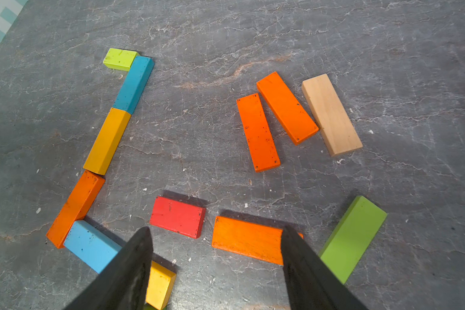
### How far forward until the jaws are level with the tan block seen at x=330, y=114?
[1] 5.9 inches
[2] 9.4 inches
1

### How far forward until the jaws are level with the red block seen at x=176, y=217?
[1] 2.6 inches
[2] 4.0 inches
2

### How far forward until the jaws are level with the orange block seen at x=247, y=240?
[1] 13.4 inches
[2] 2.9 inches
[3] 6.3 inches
2

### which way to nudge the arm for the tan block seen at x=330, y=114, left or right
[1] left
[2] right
2

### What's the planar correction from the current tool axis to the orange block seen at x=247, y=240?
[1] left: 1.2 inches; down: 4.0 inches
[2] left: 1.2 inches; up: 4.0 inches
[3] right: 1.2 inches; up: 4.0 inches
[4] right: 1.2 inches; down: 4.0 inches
4

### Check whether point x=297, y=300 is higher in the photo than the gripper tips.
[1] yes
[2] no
2

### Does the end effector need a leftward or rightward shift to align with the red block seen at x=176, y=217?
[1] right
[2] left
2

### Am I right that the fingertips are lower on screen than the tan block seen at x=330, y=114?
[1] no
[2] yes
2

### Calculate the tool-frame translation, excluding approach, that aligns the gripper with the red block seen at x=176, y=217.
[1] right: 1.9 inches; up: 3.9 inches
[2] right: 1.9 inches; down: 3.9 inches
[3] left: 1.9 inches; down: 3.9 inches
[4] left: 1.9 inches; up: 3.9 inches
3

